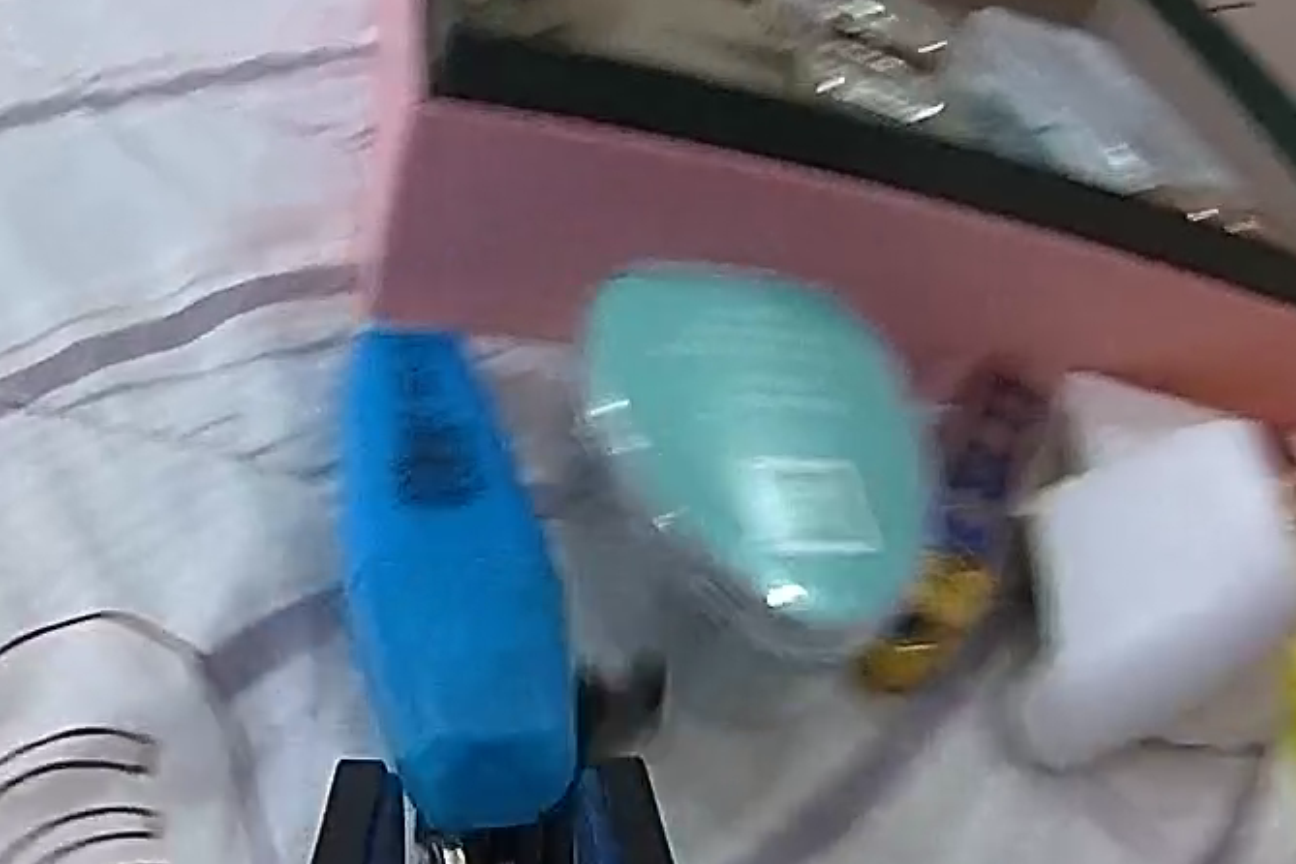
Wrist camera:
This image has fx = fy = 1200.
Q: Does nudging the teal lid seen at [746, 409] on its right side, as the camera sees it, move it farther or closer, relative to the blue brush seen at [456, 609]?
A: closer
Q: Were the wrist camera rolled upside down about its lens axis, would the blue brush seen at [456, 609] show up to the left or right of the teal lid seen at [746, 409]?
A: right
